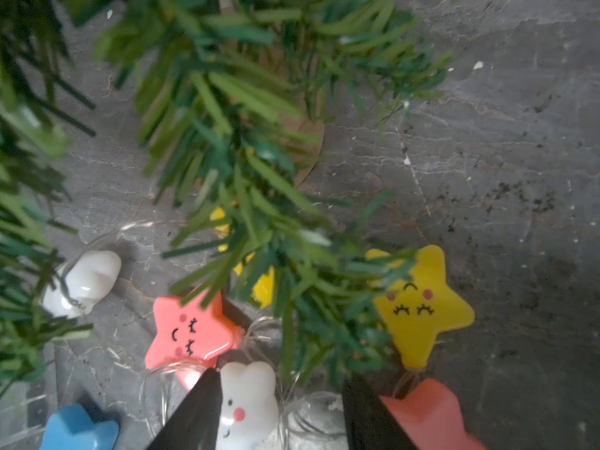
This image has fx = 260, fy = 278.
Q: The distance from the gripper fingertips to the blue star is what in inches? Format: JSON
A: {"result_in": 5.9}
